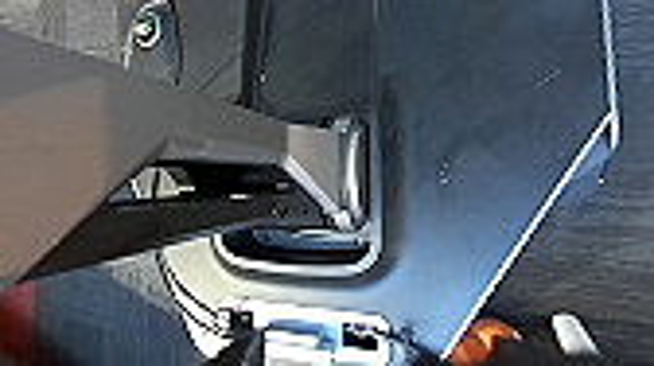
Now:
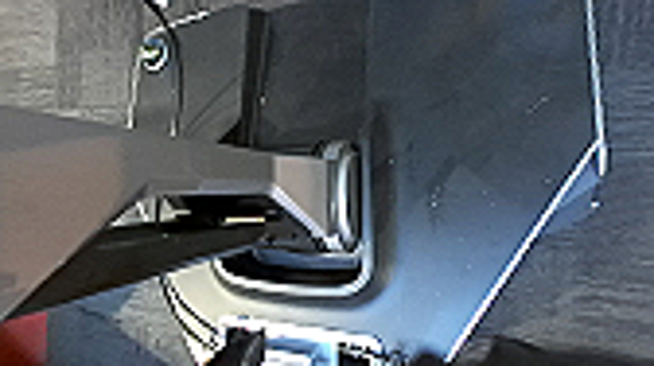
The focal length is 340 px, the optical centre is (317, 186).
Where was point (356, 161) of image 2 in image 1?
[364, 137]
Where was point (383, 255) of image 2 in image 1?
[391, 232]
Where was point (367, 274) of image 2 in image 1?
[375, 253]
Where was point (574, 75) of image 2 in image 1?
[587, 48]
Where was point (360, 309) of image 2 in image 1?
[367, 289]
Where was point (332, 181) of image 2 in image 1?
[344, 154]
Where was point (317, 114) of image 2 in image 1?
[320, 92]
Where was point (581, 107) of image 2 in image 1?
[594, 79]
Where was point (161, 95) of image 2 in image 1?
[156, 71]
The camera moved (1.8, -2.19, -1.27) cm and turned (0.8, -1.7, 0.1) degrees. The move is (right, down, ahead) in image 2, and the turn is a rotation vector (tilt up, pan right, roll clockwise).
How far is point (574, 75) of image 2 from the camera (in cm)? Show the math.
Same point in image 1: (587, 48)
Lens distortion: small
Without the rotation = (587, 48) rotated by (-0.8, 1.7, -0.1) degrees = (602, 50)
Disparity in x = 602 - 574 = 28 px
Pixels from centre = 602 - 317 = 285 px
Depth = (focal length × move right - pixels from centre × move ahead) / disparity = (340 × 1.8 - 285 × (-1.27)) / 28 = (612 - (-361.95)) / 28 = 973.95 / 28 = 34.8 cm
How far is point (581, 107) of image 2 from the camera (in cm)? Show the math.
Same point in image 1: (594, 79)
Lens distortion: small
Without the rotation = (594, 79) rotated by (-0.8, 1.7, -0.1) degrees = (610, 81)
Disparity in x = 610 - 581 = 29 px
Pixels from centre = 610 - 317 = 293 px
Depth = (focal length × move right - pixels from centre × move ahead) / disparity = (340 × 1.8 - 293 × (-1.27)) / 29 = (612 - (-372.11)) / 29 = 984.11 / 29 = 33.9 cm
